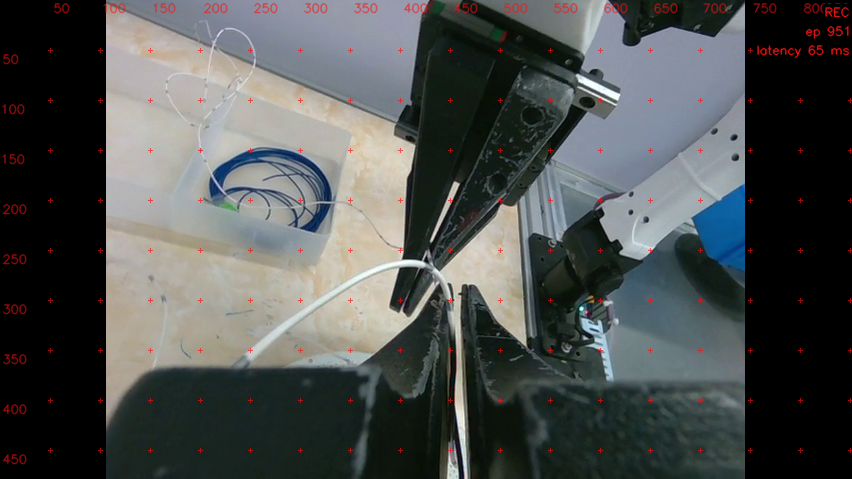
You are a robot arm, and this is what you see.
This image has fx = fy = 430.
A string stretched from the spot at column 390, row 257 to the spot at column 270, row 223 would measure 15.5 centimetres.
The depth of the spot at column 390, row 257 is 53.7 centimetres.
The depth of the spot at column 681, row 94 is 69.4 centimetres.
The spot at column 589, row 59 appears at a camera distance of 67.0 centimetres.
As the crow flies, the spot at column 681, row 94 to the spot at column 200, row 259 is 75.0 centimetres.
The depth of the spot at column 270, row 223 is 43.2 centimetres.
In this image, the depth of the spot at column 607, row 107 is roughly 15.8 centimetres.
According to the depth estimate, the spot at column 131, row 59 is 48.5 centimetres from the camera.
